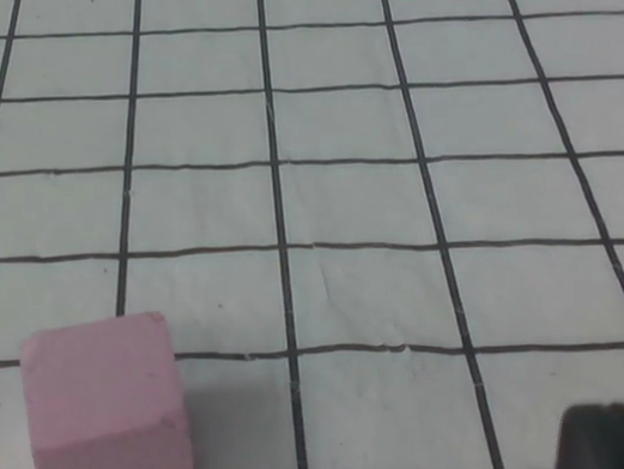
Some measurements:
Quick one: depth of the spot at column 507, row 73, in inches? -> ~16 in
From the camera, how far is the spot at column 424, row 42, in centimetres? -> ~41 cm
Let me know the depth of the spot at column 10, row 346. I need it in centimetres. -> ~30 cm
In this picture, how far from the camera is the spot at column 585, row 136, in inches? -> ~15 in
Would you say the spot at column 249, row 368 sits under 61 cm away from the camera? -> Yes
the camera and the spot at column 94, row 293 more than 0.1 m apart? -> Yes
